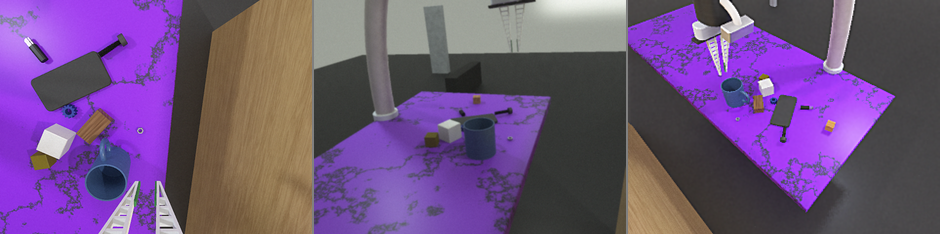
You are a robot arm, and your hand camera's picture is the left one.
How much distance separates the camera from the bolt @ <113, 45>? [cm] 33.4
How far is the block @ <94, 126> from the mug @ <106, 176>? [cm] 13.2
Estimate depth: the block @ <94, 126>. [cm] 36.1
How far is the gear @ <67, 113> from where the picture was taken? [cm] 36.8
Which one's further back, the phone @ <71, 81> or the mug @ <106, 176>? mug
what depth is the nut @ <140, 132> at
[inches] 15.4
